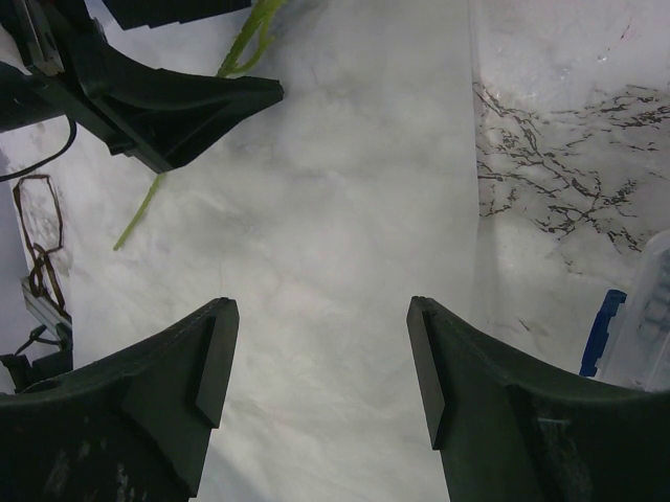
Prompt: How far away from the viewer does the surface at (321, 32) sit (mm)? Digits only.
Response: 226

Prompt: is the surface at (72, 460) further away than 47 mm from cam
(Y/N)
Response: Y.

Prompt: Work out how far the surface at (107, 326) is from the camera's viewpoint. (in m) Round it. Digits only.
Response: 0.56

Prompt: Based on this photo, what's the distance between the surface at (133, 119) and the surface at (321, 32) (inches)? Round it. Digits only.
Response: 4

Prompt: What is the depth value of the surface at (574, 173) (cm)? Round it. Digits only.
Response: 17

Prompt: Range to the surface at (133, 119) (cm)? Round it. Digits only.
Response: 19

